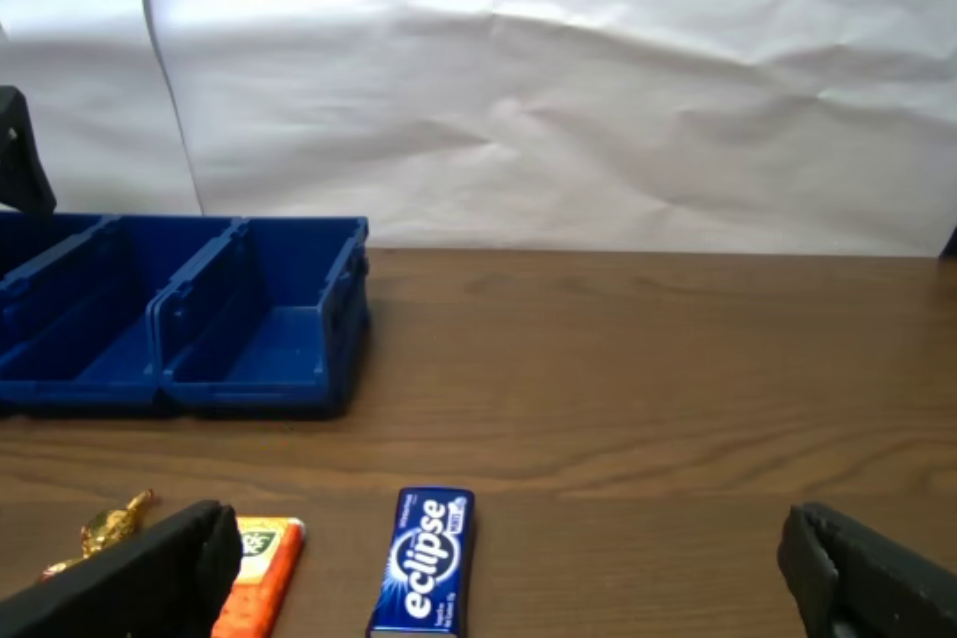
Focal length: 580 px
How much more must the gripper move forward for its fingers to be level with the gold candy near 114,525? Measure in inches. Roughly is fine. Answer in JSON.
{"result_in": 5}
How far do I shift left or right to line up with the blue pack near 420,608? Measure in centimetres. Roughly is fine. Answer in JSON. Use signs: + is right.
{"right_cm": -4}
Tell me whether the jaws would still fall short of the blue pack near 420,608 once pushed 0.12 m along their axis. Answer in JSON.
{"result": false}
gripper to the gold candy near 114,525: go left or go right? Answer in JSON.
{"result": "left"}
